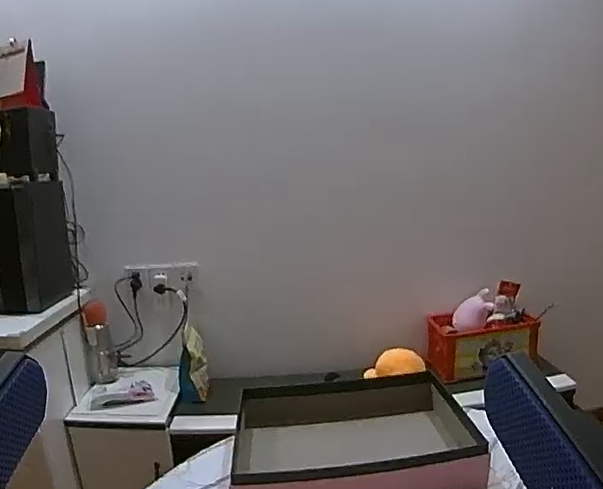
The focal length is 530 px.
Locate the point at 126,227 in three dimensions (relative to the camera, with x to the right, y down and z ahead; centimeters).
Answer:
(-56.0, -5.1, 164.1)

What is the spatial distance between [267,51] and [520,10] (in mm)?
906

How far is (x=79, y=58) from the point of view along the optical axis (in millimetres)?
1563

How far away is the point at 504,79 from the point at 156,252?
128.8 cm

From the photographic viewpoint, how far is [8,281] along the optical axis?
1.305 meters

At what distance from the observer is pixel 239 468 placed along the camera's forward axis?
558 millimetres

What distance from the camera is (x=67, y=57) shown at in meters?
1.559

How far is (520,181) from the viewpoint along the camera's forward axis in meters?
1.684

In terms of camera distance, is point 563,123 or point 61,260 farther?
point 563,123

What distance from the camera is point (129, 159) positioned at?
161.3 centimetres

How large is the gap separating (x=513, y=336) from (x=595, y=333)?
0.532 m

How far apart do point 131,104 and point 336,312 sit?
94.1 centimetres

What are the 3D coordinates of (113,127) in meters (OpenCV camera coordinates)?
(-0.600, -0.372, 1.597)

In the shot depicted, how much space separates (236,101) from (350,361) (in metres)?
0.917

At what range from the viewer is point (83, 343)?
1526 mm

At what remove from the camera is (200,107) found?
1603mm

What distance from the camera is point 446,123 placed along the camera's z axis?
5.403ft

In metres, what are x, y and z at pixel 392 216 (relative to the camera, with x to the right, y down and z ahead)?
(0.291, -0.085, 1.675)

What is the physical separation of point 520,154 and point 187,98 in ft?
3.667

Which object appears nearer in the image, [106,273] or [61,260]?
[61,260]
